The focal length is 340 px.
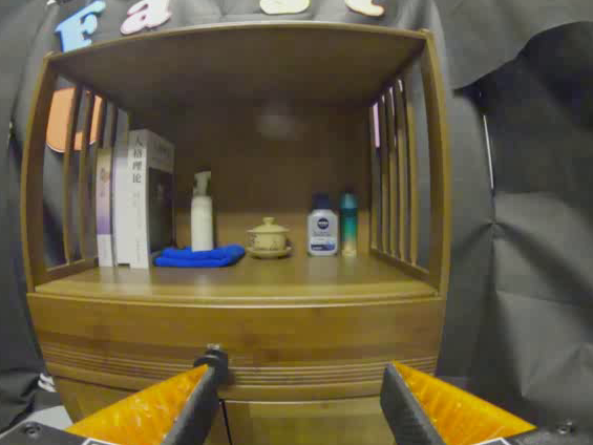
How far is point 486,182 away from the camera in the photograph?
1.021m

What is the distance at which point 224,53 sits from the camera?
44.1cm

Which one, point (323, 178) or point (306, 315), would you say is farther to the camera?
point (323, 178)

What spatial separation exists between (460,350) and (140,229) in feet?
3.701

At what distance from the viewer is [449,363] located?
1057mm

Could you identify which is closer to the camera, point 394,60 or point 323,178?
point 394,60

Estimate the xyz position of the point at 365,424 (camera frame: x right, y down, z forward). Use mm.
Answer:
(92, 309, 368)

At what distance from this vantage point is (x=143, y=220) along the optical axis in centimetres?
57.2

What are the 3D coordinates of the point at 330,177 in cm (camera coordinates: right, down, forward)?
(8.2, -12.7, 82.9)

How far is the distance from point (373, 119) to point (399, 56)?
0.272 metres

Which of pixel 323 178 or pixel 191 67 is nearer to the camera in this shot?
pixel 191 67

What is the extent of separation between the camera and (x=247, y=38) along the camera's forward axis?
40.2 cm

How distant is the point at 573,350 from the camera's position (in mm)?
577

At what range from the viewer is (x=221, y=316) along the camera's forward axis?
1.175ft

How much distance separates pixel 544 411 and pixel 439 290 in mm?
714

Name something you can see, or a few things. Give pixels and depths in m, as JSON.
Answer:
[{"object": "wooden cabinet", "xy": [237, 348], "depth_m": 0.359}, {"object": "countertop", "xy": [242, 283], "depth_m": 0.459}, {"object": "closed drawer", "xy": [295, 340], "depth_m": 0.361}]

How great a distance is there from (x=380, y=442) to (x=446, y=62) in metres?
1.300

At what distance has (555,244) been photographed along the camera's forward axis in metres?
0.714
